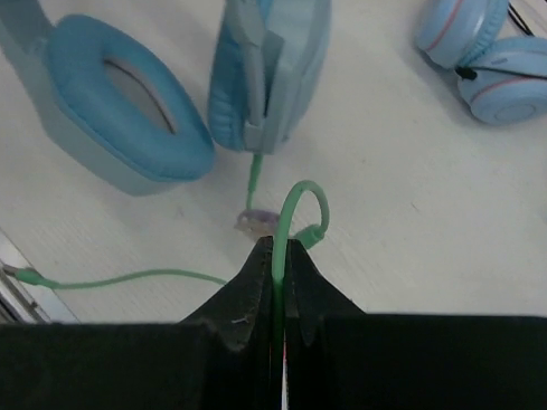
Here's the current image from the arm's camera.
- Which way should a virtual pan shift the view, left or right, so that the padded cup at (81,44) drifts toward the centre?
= left
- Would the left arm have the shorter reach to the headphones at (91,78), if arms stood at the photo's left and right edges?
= yes
